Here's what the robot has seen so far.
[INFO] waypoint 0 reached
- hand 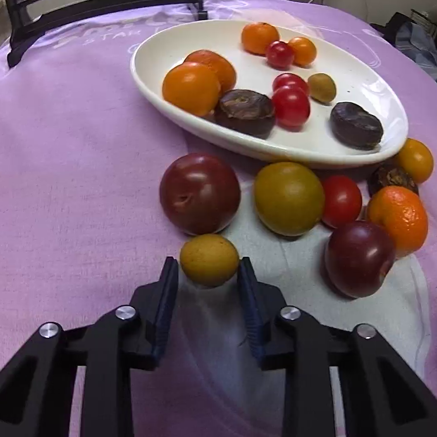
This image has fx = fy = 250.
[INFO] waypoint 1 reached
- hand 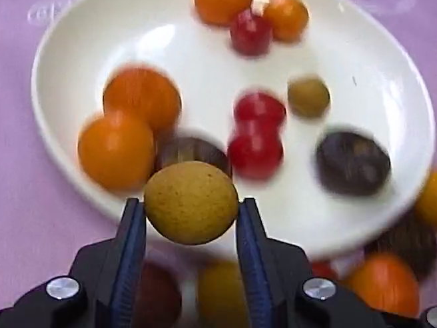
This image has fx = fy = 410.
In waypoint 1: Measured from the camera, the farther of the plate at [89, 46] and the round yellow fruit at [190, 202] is the plate.
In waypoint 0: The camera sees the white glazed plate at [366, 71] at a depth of 0.219m.
